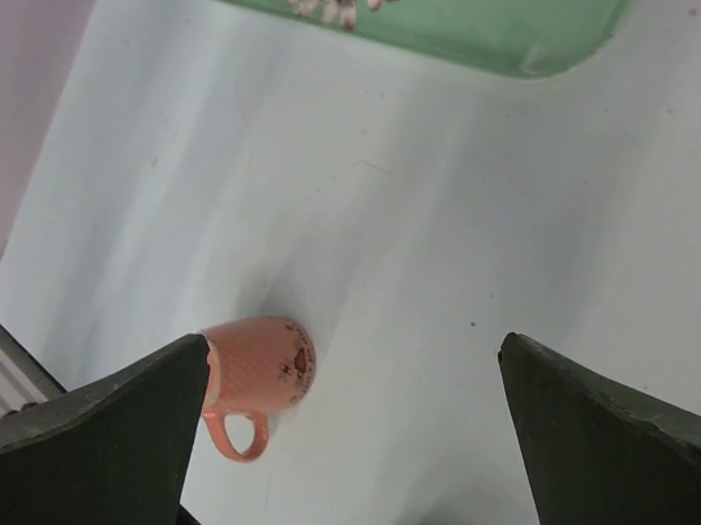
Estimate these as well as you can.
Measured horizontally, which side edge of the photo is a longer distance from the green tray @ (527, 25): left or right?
left
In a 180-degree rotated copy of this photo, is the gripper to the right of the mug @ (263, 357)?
no
